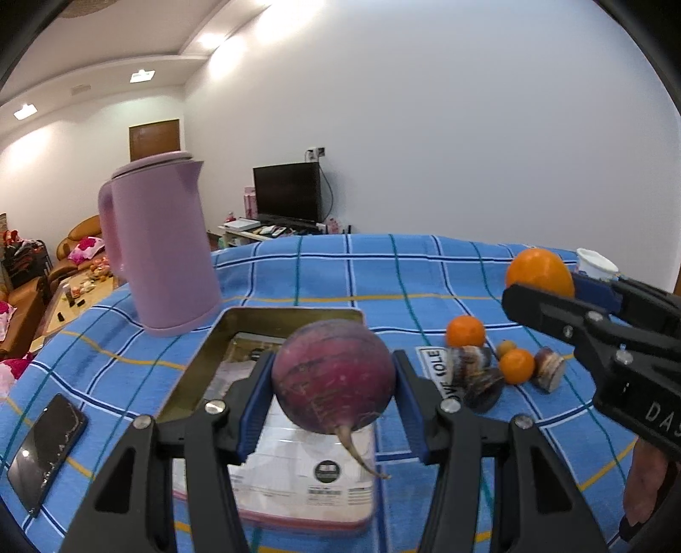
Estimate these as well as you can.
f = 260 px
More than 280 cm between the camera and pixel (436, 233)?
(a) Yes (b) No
(b)
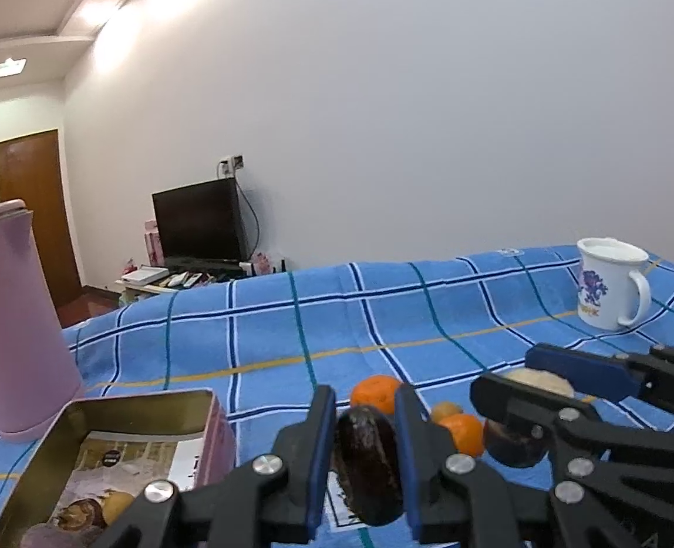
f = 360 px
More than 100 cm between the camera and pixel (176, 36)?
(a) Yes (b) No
(a)
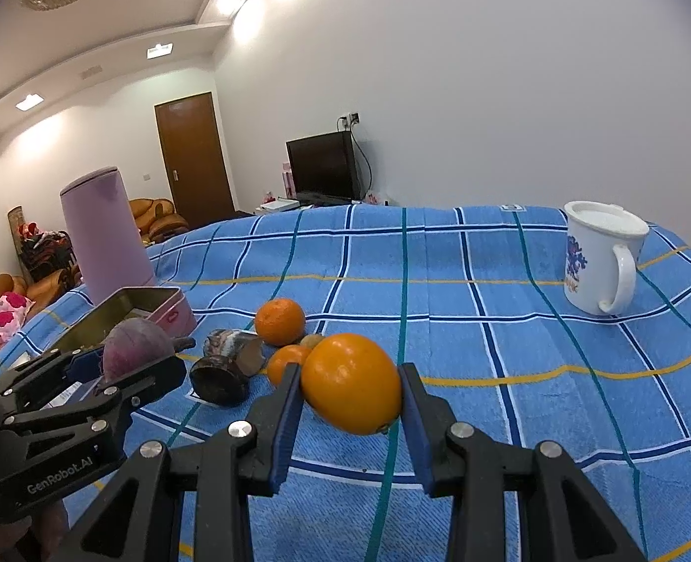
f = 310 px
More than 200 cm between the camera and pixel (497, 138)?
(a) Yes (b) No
(b)
